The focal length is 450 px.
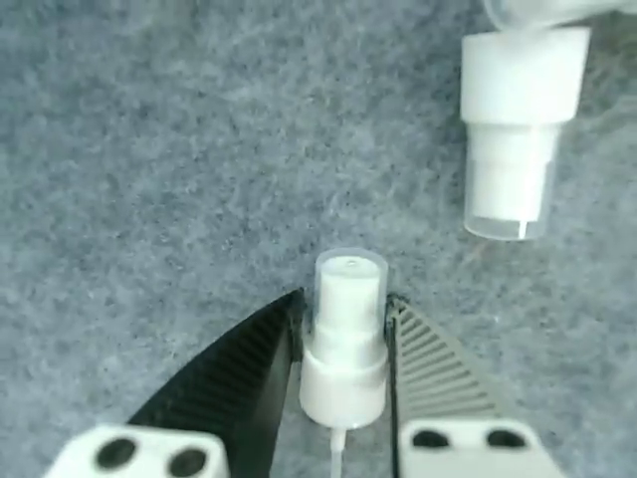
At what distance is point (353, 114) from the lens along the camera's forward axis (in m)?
0.107

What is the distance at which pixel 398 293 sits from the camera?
122 mm

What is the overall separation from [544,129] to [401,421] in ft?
0.203

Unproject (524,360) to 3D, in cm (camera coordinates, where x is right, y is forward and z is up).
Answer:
(5.7, 12.6, -3.4)

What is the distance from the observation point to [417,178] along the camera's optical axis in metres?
0.111

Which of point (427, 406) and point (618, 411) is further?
point (618, 411)

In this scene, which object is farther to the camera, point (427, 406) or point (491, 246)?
point (491, 246)

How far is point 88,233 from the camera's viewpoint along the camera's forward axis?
0.406ft

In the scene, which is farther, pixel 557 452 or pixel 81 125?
pixel 557 452

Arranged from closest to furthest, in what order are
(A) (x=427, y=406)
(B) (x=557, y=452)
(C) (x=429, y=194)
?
1. (A) (x=427, y=406)
2. (C) (x=429, y=194)
3. (B) (x=557, y=452)

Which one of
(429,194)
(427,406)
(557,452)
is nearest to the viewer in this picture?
(427,406)

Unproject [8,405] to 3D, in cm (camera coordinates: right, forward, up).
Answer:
(-10.2, 14.7, -5.5)

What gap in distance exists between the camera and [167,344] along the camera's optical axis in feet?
0.438

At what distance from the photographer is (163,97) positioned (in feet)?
0.359

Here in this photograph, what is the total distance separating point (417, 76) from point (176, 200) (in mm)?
67

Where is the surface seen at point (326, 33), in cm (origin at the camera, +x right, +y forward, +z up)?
(0.2, 10.2, 4.6)

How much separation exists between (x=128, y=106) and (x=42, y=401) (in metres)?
0.101

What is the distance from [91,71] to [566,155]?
0.378 feet

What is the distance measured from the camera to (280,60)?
104 mm

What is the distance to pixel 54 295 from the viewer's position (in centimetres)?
13.1

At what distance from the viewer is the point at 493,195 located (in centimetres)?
9.6

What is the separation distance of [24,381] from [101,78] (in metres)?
0.100

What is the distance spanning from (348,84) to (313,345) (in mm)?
66
